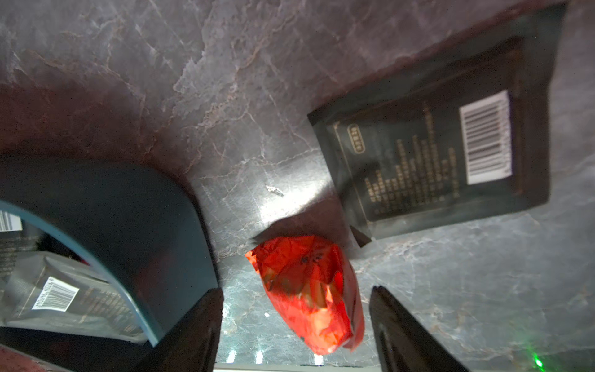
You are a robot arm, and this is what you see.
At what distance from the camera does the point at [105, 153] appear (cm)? about 14.7 centimetres
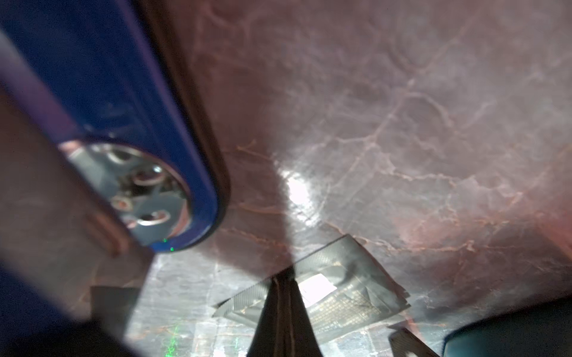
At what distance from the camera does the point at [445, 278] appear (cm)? about 11.6 centimetres
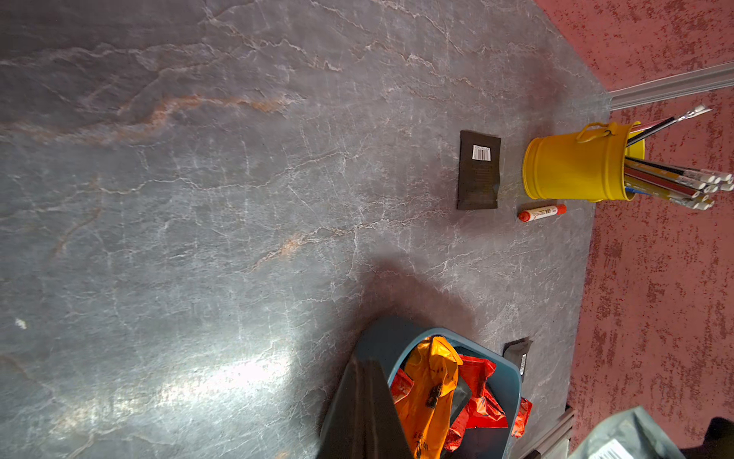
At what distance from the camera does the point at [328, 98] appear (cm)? about 21.4 centimetres
